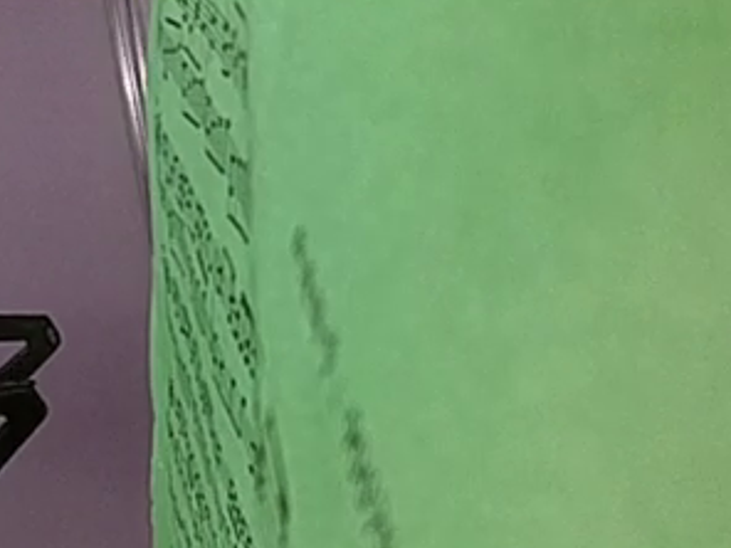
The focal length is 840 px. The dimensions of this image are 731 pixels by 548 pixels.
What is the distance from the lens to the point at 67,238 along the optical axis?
0.91 meters

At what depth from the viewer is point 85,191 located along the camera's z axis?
929 mm

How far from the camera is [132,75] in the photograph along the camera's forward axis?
96.3 centimetres

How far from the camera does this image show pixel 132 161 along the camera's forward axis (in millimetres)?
983

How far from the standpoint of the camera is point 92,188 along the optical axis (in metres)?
0.94

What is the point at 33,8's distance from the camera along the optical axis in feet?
2.82

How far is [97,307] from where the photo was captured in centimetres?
94.5

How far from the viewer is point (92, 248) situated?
3.081ft

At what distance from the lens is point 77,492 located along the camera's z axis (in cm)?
92.4
